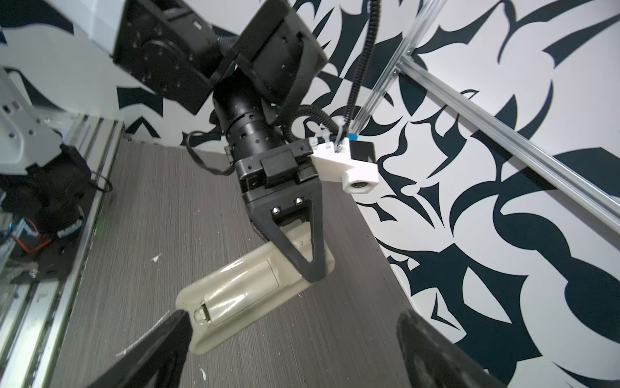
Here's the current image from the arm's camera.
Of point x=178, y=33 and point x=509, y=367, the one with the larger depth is point x=509, y=367.
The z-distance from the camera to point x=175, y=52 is 171 mm.
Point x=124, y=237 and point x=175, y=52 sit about 383 mm from each other.
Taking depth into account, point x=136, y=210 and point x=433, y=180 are 733 mm apart.
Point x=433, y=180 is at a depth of 599 mm.
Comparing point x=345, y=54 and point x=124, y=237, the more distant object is point x=345, y=54.
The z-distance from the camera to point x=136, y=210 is 460 mm.
